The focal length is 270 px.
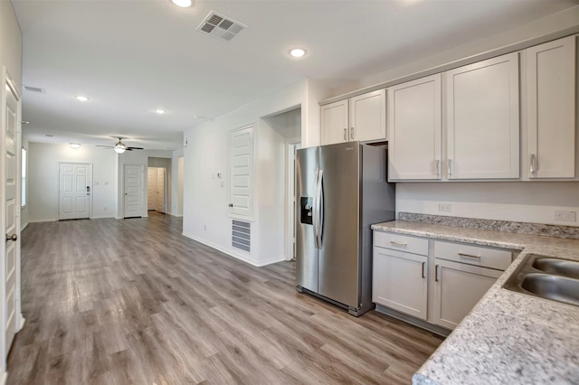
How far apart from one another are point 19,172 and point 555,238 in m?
4.75

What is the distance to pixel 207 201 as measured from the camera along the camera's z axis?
596cm

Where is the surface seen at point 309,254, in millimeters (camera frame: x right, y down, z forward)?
(244, 742, 3186)

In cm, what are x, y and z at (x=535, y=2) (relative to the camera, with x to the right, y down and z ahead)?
(190, -148, 206)

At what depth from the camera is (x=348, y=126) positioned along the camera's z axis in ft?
10.6

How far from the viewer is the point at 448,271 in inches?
90.2

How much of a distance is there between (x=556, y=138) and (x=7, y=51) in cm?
414

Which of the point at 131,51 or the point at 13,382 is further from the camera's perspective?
the point at 131,51

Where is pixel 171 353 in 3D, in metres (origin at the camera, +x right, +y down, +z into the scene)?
(-0.95, 1.30, 2.14)

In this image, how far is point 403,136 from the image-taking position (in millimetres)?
2795

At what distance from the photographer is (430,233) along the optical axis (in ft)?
7.72

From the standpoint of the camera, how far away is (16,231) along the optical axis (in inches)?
92.3

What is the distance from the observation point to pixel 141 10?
216cm

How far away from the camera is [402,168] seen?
9.29ft

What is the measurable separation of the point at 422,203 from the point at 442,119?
94 cm

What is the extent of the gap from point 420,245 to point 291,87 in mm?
2625

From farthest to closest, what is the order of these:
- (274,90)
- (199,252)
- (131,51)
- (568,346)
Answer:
(199,252), (274,90), (131,51), (568,346)

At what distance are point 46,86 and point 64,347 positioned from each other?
3553mm

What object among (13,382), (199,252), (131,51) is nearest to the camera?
(13,382)

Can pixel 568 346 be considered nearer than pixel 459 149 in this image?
Yes

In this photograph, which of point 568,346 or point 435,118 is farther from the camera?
point 435,118

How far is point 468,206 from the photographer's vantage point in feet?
8.75

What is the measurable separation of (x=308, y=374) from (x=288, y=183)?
10.6 ft
